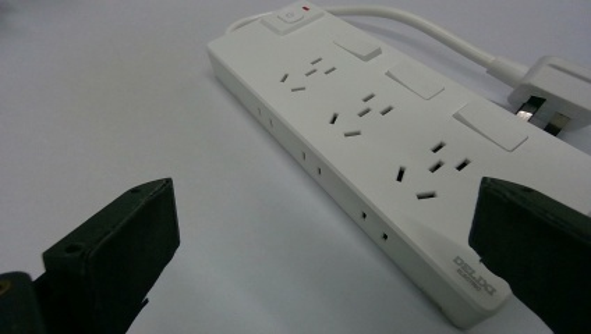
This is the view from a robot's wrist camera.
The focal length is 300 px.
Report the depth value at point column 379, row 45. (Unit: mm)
186
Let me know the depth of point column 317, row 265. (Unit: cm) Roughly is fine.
14
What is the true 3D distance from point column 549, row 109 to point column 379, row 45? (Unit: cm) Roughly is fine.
9
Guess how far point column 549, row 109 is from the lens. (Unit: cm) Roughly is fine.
15
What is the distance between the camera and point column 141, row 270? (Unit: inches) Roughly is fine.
3
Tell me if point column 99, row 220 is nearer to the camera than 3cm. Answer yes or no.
no
